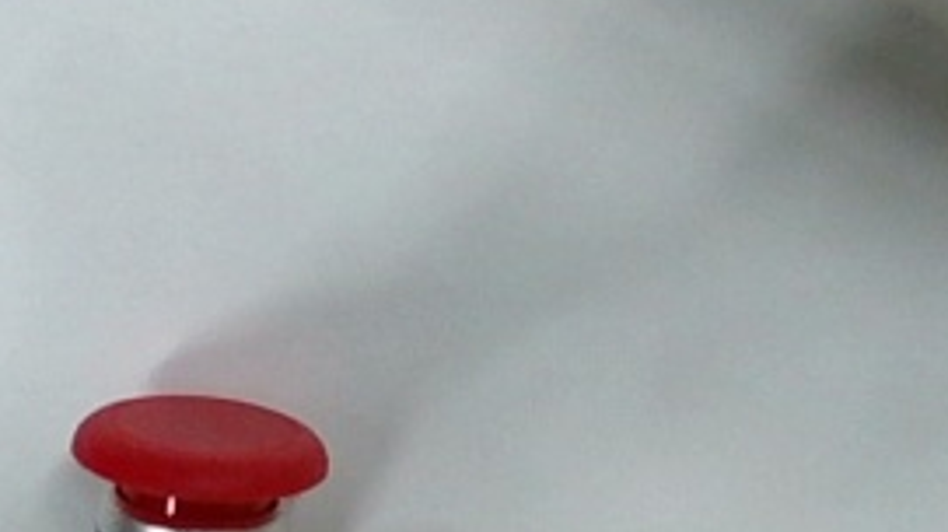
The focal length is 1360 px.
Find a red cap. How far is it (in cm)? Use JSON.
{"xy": [197, 463], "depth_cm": 20.0}
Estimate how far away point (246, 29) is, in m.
0.220
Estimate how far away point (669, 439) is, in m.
0.232
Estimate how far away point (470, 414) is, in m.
0.230
